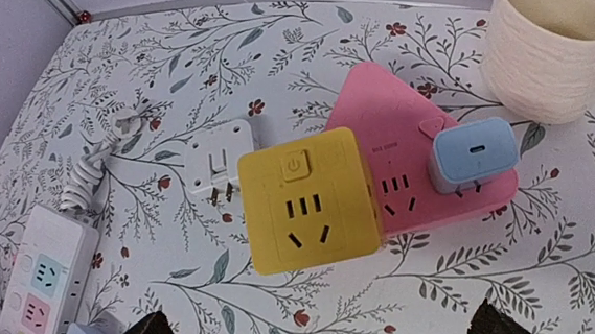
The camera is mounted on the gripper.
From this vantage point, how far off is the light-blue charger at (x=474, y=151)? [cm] Its depth is about 16.0cm.
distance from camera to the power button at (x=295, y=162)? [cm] 16.2cm.
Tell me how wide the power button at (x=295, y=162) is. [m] I'd put it at 0.012m.
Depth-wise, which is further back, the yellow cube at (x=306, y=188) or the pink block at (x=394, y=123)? The pink block lies farther out.
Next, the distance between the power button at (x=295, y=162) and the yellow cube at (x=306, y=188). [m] About 0.013m, straight-line.
